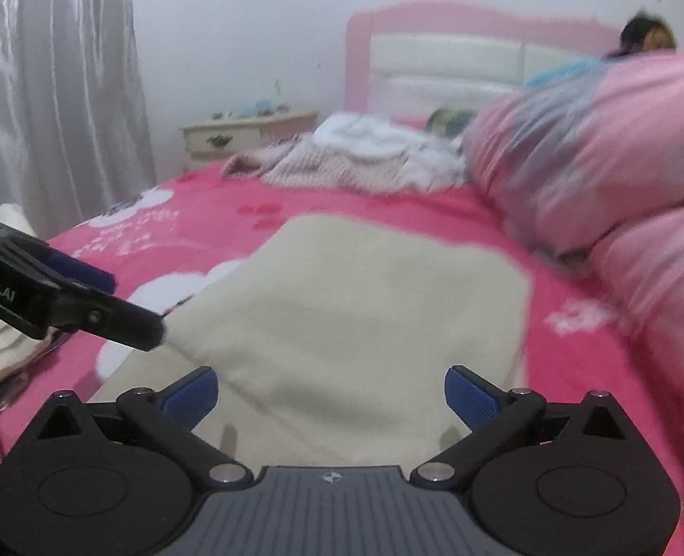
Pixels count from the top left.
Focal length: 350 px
Seen from the camera, which is farther off, the spot at pixel (476, 83) or the spot at pixel (559, 155)?
spot at pixel (476, 83)
how far away is the spot at pixel (591, 350) from the camera in this shot
(in millimeters) Leave out the unit.
245
What is the distance between the camera and the spot at pixel (422, 25) in millimeters? Leave out the unit.
1126
Pick the farther one: the spot at pixel (146, 413) or the spot at pixel (382, 189).
spot at pixel (382, 189)
